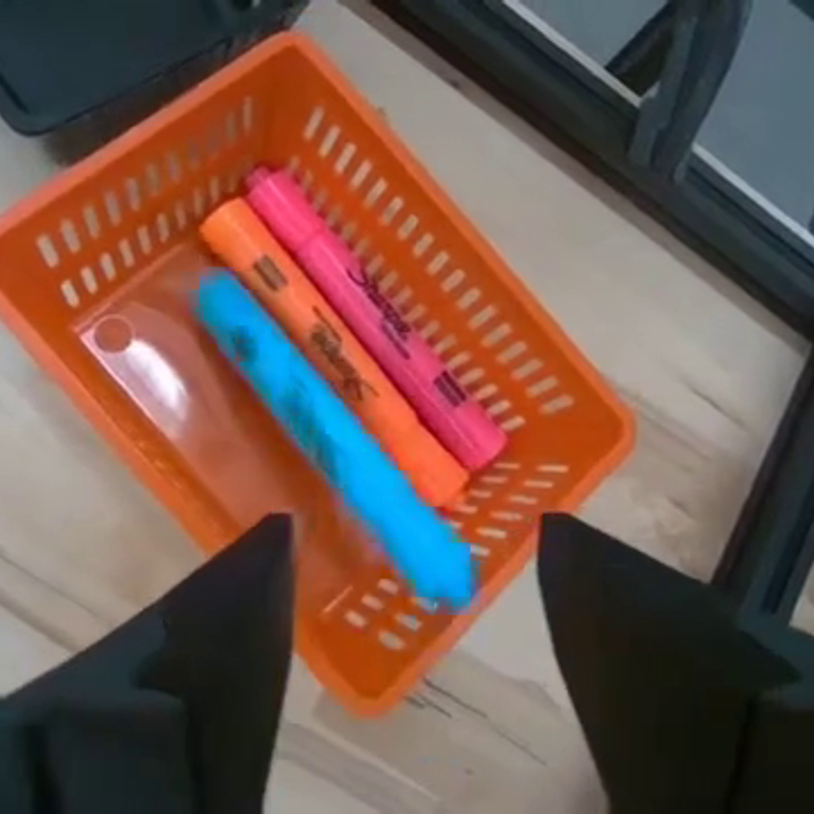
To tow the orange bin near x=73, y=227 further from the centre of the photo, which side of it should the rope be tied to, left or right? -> left
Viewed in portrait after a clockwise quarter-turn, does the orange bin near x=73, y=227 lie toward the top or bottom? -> top
